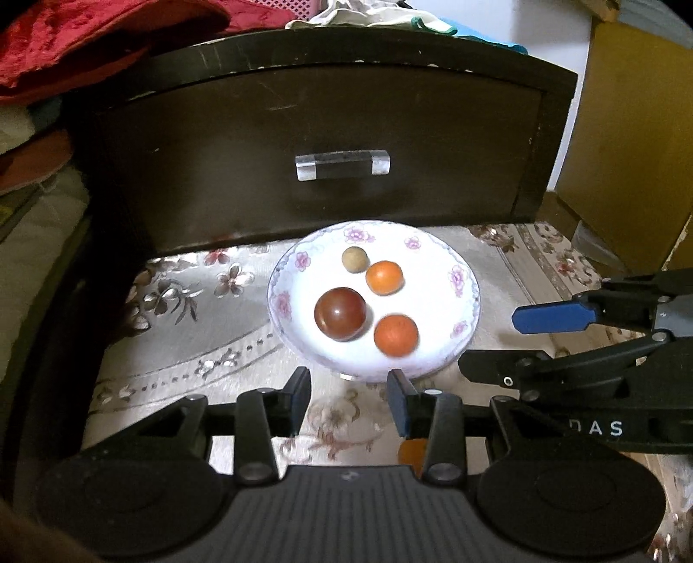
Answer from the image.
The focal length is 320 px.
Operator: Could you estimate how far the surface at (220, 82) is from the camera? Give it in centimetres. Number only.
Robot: 21.4
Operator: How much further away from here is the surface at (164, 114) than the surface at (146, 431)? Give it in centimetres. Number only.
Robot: 15.1
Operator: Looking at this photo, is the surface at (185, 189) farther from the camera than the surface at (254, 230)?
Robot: No.
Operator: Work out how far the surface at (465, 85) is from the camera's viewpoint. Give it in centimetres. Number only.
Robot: 24.6
